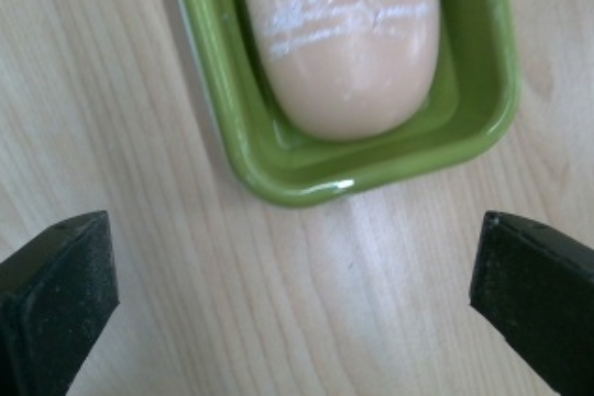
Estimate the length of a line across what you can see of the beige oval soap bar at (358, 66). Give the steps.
Real size ~ 5.0 cm
Edge pixels: (265, 66), (433, 66)
Size in the image = 433 - 265 = 168 px
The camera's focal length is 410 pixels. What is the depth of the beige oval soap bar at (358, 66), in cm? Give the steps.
Distance = focal length * real size / size in the image = 410 * 5.0 / 168 = 12.2 cm
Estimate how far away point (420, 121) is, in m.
0.133
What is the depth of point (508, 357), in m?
0.172
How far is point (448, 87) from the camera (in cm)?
13.3
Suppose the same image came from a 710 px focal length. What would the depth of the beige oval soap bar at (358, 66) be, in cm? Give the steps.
Distance = focal length * real size / size in the image = 710 * 5.0 / 168 = 21.1 cm
